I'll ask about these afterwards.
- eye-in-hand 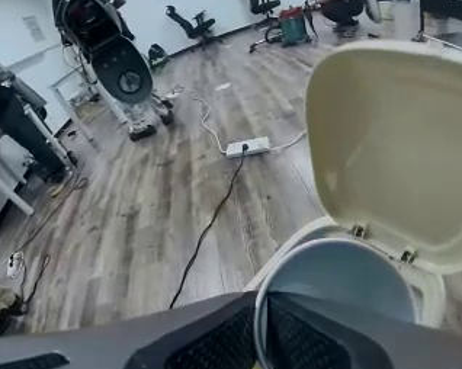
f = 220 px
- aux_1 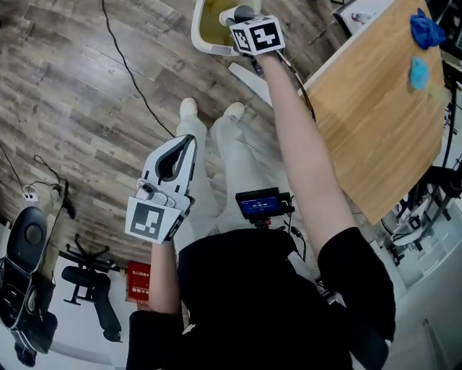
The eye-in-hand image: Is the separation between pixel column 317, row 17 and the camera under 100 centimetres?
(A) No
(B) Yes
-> A
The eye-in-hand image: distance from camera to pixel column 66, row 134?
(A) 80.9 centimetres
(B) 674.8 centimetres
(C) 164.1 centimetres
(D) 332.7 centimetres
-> D
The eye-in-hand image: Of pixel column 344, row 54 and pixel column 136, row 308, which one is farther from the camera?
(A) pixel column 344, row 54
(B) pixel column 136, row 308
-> B
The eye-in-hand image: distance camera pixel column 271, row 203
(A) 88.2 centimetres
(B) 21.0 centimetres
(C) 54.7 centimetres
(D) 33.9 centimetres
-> A
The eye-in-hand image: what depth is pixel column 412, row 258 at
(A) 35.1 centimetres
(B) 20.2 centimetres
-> B
